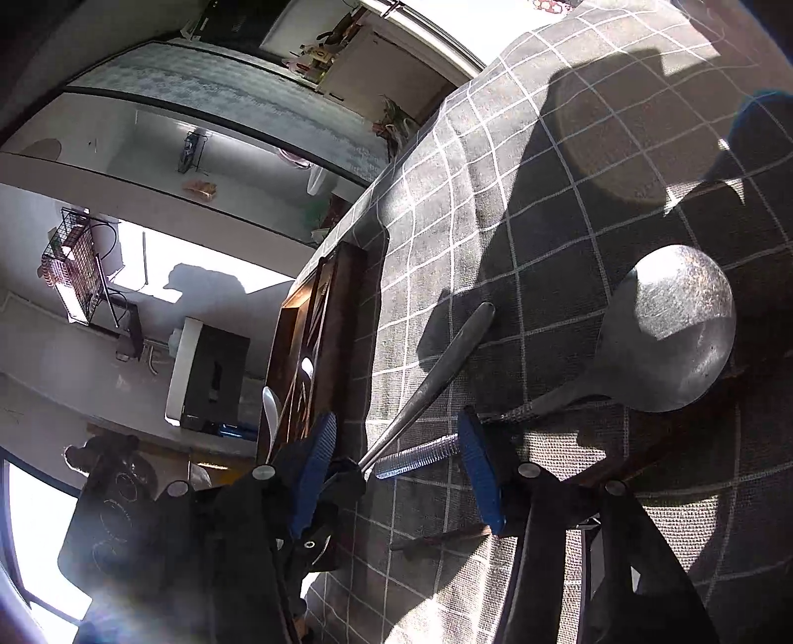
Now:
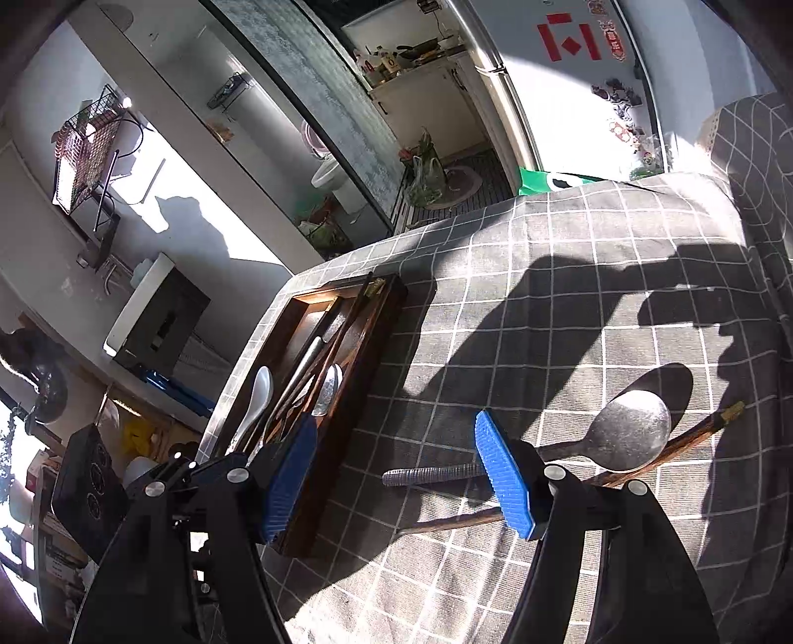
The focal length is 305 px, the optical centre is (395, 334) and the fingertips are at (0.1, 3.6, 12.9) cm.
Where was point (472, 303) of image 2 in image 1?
[421, 233]
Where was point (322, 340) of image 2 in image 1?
[308, 338]
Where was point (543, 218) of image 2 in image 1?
[465, 104]
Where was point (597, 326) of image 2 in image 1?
[566, 186]
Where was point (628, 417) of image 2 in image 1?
[658, 304]
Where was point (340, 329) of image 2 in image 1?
[318, 320]
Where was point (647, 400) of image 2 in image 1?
[678, 260]
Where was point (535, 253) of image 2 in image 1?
[470, 144]
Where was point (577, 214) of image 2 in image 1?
[498, 80]
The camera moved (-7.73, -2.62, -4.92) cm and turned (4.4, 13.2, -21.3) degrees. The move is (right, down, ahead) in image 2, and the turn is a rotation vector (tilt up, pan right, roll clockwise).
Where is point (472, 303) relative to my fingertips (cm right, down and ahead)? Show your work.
Match in image 1: (421, 233)
Lens distortion: small
Corrected for the turn = (421, 233) rotated by (-4.4, -13.2, 21.3) degrees = (382, 262)
Shift in x = 382 - 472 = -90 px
Pixels from centre = 382 - 395 = -13 px
Depth = (focal length * move right - pixels from centre * move ahead) / shift = (305 * (-7.73) - (-13) * (-4.92)) / (-90) = (-2357.65 - 63.96) / (-90) = -2421.61 / (-90) = 26.9 cm
Right of the camera ≈ 7.0 cm
Down from the camera ≈ -2.8 cm
Offset = (right, down, depth) - fingertips = (7.0, -2.8, 26.9) - (0.1, 3.6, 12.9) = (6.9, -6.4, 14.0) cm
Would closing now pinch that exact spot? no
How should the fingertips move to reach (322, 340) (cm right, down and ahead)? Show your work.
Match in image 1: (308, 338)
Lens distortion: small
Corrected for the turn = (308, 338) rotated by (-4.4, -13.2, 21.3) degrees = (227, 314)
Shift in x = 227 - 322 = -95 px
Pixels from centre = 227 - 395 = -168 px
Depth = (focal length * move right - pixels from centre * move ahead) / shift = (305 * (-7.73) - (-168) * (-4.92)) / (-95) = (-2357.65 - 826.56) / (-95) = -3184.21 / (-95) = 33.5 cm
Right of the camera ≈ -8.2 cm
Down from the camera ≈ 0.7 cm
Offset = (right, down, depth) - fingertips = (-8.2, 0.7, 33.5) - (0.1, 3.6, 12.9) = (-8.3, -2.9, 20.6) cm
Would closing now pinch that exact spot? no
